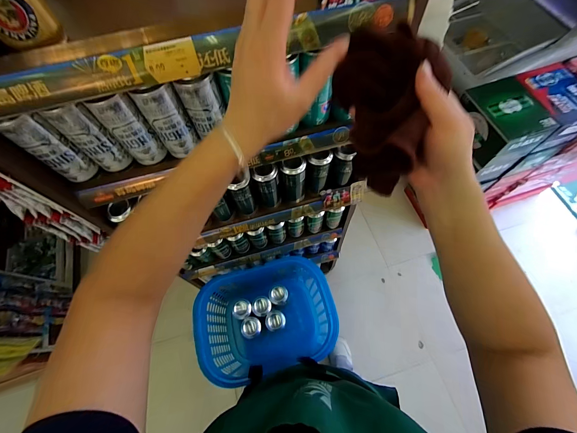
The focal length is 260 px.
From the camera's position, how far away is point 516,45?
1.469m

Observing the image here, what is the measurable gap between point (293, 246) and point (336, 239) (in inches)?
9.86

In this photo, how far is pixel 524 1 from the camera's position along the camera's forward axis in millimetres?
1308

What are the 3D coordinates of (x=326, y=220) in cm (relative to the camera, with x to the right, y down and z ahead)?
(13.6, 1.5, 93.3)

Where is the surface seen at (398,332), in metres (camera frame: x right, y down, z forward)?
(0.623, 0.653, 1.476)

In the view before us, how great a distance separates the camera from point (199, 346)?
76.0 cm

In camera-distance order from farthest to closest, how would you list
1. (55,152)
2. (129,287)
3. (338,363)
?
(338,363) > (55,152) > (129,287)

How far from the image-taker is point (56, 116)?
386 millimetres

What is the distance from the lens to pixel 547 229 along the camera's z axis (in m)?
1.732

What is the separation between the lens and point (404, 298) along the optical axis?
4.908ft

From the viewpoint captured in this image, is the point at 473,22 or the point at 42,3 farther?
the point at 473,22

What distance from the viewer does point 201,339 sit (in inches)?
30.37

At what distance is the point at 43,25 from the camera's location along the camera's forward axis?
0.991ft

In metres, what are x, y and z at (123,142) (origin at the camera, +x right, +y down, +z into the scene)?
(-0.287, -0.128, 0.456)

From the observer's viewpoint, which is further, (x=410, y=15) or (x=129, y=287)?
(x=410, y=15)

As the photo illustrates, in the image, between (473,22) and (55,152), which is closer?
(55,152)

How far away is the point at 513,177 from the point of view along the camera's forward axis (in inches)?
52.99

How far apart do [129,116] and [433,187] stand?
45.5 cm

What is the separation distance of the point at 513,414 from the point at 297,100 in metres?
0.378

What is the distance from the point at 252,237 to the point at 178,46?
63.5 cm

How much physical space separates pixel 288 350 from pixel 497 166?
118.2 cm

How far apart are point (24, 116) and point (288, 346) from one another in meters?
0.974

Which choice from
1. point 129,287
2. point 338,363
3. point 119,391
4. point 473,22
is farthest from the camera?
point 473,22
